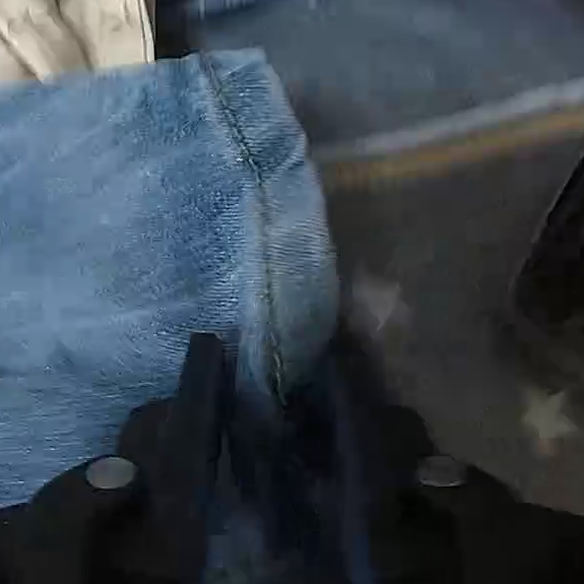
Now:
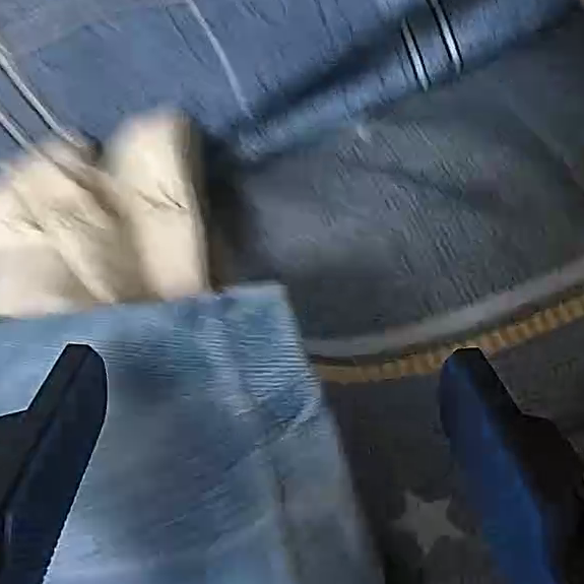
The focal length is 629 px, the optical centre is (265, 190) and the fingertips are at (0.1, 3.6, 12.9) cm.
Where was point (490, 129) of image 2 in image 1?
[435, 0]
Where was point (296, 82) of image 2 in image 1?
out of view
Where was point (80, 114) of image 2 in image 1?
out of view
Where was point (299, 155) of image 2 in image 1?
[250, 16]
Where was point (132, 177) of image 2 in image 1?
[93, 0]
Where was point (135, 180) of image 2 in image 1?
[96, 1]
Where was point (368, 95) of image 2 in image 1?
out of view
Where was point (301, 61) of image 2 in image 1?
out of view
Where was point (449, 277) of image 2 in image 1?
[392, 104]
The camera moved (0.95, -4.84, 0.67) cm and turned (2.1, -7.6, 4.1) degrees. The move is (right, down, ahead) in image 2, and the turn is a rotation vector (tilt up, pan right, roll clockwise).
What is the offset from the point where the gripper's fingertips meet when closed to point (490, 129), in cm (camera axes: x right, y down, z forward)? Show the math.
Match in image 1: (435, 0)
Lens distortion: too large to triangulate
Depth ~ 21.5 cm
Right of the camera ~ 8.1 cm
Down from the camera ~ -2.2 cm
Offset = (right, down, depth) - fingertips = (8.1, -2.2, 21.5) - (0.1, 3.6, 12.9) = (8.0, -5.8, 8.6) cm
Is that point where the fingertips would close? no
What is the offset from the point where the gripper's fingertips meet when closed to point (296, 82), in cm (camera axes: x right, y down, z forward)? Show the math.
Match in image 1: out of view, so can't triangulate
Depth ~ 21.2 cm
Right of the camera = (x - centre x) * depth / focal length = (296 - 265) * 21.2 / 629 = 1.0 cm
Down from the camera = (y - centre y) * depth / focal length = (82 - 190) * 21.2 / 629 = -3.6 cm
Offset = (right, down, depth) - fingertips = (1.0, -3.6, 21.2) - (0.1, 3.6, 12.9) = (0.9, -7.2, 8.3) cm
Is that point where the fingertips would close? no
